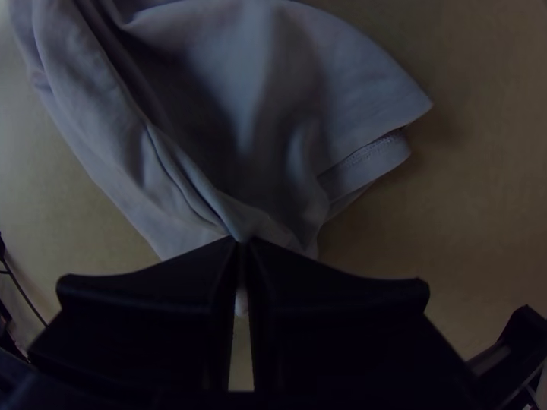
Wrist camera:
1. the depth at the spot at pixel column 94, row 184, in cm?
About 17.4 cm.
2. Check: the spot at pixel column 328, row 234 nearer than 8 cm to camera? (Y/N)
N.
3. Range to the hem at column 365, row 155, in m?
About 0.137 m.
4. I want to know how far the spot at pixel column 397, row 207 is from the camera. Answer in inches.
About 6.2 in.
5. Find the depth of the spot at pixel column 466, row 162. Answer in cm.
About 14.4 cm.
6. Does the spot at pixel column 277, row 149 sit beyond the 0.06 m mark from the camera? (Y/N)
Y.
